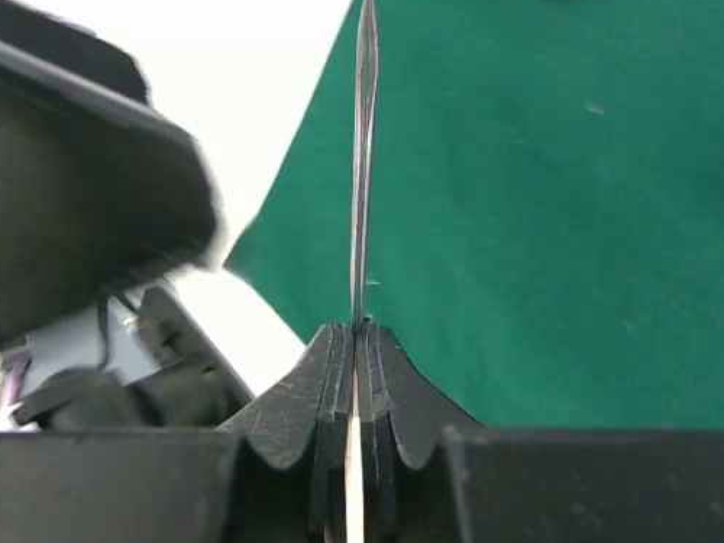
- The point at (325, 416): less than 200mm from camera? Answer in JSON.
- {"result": true}
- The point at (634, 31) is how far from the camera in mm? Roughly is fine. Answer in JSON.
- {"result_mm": 235}
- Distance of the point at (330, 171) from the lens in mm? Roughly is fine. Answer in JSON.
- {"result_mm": 348}
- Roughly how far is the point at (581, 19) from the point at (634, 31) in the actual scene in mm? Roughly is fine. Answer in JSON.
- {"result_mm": 23}
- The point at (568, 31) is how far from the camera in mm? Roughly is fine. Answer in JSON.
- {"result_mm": 250}
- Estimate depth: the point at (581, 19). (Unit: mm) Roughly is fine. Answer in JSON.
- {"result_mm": 246}
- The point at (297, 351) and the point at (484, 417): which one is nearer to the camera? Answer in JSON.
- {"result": "point at (484, 417)"}
